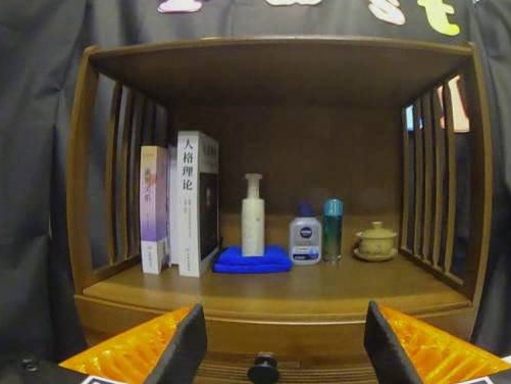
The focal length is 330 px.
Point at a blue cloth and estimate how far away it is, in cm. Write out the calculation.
Position in the image: (274, 261)
Opposite edges: (216, 260), (288, 258)
Size in pixels = sqrt((288 - 216)^2 + (260 - 258)^2) = 72 px
Real size: about 12.5 cm
Depth = focal length * real size / size in pixels = 330 * 12.5 / 72 = 57.3 cm
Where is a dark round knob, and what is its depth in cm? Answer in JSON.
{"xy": [261, 374], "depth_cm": 33.4}
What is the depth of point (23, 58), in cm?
75.2
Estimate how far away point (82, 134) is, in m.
0.392
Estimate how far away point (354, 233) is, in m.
0.711
